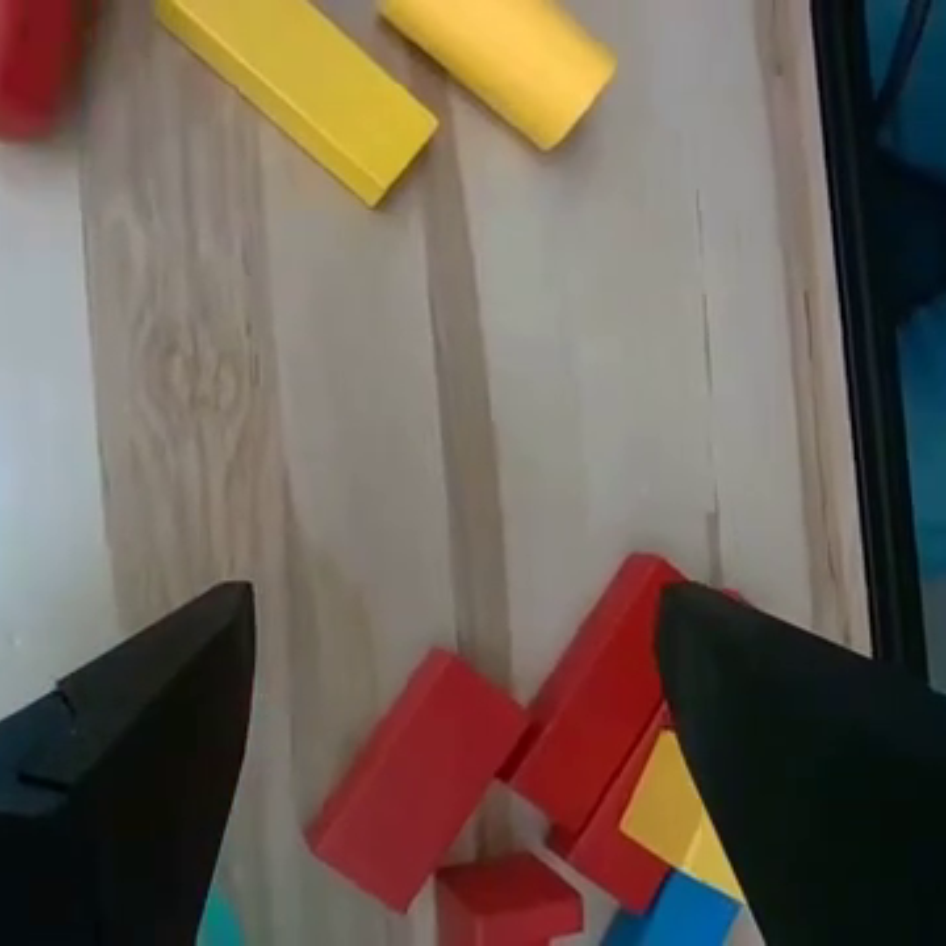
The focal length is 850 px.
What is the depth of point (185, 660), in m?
0.081
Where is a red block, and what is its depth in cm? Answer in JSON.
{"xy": [398, 810], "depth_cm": 21.0}
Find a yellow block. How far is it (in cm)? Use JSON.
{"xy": [269, 40], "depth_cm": 20.9}
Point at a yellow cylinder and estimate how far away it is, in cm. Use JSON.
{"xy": [513, 48], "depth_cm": 21.5}
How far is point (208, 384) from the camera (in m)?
0.216
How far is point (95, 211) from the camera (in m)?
0.210
